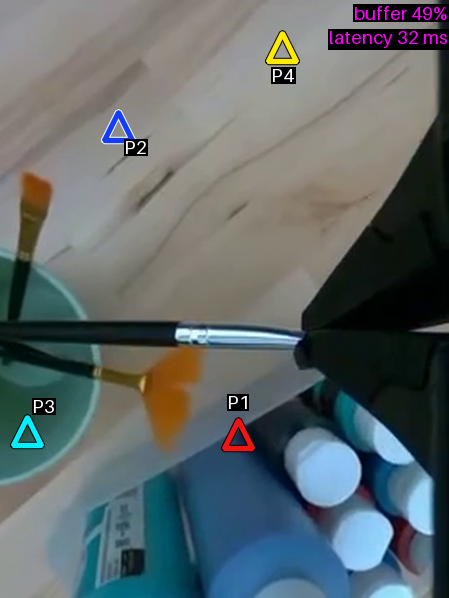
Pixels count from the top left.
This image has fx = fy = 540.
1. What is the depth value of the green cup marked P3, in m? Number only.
0.216
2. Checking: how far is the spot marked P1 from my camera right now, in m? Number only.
0.273
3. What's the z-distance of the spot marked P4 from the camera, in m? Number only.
0.299
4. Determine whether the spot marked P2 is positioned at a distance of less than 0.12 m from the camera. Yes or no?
no
